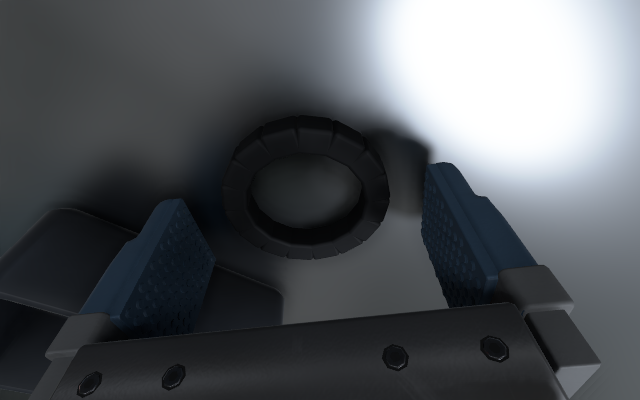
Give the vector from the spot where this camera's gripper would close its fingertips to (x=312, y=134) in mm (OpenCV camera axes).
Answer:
(2, -29, -28)

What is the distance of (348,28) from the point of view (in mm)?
94

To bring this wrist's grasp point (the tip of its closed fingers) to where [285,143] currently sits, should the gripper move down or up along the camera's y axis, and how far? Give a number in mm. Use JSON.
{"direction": "up", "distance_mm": 26}

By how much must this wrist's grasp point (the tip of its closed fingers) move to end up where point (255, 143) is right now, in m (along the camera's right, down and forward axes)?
(-0.017, -0.026, -0.026)

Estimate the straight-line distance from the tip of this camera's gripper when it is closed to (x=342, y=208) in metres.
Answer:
0.017

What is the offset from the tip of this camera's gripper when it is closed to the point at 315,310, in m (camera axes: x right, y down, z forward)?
(0.002, 0.061, 0.060)

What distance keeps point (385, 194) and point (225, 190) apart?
61 millimetres

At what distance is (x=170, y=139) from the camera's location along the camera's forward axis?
0.116m

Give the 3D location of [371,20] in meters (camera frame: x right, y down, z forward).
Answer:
(0.015, -0.054, 0.093)

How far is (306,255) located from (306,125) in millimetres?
62

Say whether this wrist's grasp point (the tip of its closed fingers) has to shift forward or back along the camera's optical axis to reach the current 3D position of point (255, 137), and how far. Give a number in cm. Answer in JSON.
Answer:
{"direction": "back", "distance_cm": 2.5}

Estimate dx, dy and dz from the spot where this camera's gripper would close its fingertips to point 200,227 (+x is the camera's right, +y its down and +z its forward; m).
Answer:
(-0.051, 0.006, 0.014)

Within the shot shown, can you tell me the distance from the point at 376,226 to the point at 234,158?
0.208ft

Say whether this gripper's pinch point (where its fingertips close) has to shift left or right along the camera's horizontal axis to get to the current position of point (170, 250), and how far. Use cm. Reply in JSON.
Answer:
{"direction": "left", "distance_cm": 4.8}

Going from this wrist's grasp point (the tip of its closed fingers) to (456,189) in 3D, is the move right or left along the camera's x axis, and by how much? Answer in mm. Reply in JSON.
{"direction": "right", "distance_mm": 49}

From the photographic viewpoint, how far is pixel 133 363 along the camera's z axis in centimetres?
6.4

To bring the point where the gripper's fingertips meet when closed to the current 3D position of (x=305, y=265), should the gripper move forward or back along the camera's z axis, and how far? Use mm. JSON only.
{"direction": "forward", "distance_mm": 33}

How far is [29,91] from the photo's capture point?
104 mm

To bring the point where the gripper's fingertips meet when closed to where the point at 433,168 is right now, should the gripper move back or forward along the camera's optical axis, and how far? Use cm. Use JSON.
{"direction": "back", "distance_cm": 1.9}

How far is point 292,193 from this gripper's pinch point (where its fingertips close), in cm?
1.2
